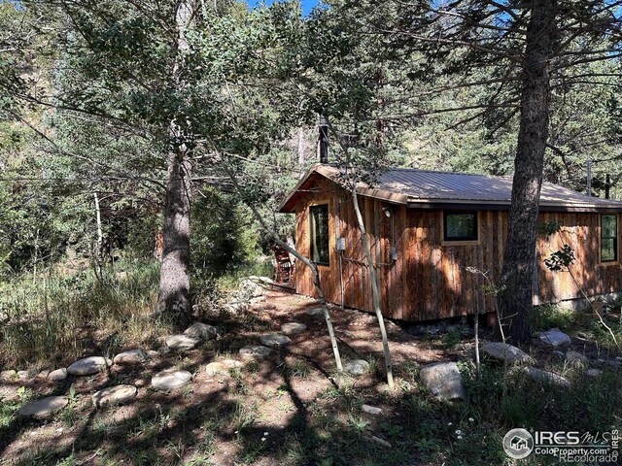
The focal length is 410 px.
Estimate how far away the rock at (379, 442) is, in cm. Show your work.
Edge pixels: (370, 437), (391, 446)
Actual size ≈ 17.5 cm
Size in pixels = √((391 − 370)² + (446 − 437)²) = 23 px
Depth = focal length × actual size ÷ size in pixels = 410 × 17.5 ÷ 23 = 312.0 cm
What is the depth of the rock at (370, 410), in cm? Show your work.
Edge pixels: (361, 407), (381, 412)
Actual size ≈ 19.0 cm
Size in pixels = √((381 − 361)² + (412 − 407)²) = 21 px
Depth = focal length × actual size ÷ size in pixels = 410 × 19.0 ÷ 21 = 371.0 cm
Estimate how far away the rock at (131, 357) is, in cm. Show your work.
Edge pixels: (112, 359), (146, 355)
Actual size ≈ 38.5 cm
Size in pixels = √((146 − 112)² + (359 − 355)²) = 34 px
Depth = focal length × actual size ÷ size in pixels = 410 × 38.5 ÷ 34 = 464.3 cm
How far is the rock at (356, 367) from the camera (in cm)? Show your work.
Edge pixels: (343, 367), (369, 367)
Actual size ≈ 28.7 cm
Size in pixels = 369 − 343 = 26 px
Depth = focal length × actual size ÷ size in pixels = 410 × 28.7 ÷ 26 = 452.6 cm
